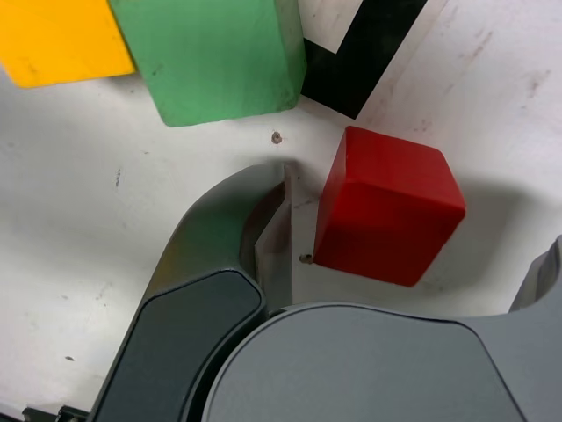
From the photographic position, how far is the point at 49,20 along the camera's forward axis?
88 mm

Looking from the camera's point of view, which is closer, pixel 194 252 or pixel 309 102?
pixel 194 252

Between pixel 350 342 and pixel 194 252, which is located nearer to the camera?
pixel 350 342

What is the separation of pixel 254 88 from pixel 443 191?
6.1 cm

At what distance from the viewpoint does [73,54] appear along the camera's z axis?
3.65 inches

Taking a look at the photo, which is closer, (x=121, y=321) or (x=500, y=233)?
(x=500, y=233)

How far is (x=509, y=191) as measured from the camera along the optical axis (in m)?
0.138

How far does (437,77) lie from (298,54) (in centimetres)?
5.1

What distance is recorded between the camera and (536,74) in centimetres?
11.2

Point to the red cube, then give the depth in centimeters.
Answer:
(386, 206), 9.7 centimeters

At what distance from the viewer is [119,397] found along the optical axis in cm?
5.7

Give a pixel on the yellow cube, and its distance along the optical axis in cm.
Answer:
(53, 39), 9.1 cm

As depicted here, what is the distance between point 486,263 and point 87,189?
20.0cm

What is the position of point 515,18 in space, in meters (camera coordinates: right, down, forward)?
(0.072, -0.059, 0.103)

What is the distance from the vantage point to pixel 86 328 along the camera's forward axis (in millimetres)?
261

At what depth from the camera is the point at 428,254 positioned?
10.3cm

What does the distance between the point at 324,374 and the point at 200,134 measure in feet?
0.374

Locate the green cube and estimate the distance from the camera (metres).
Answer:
(211, 57), 0.088 metres

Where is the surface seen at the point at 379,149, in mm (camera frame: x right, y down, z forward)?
(35, -21, 117)

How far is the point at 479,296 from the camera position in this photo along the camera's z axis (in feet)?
0.579
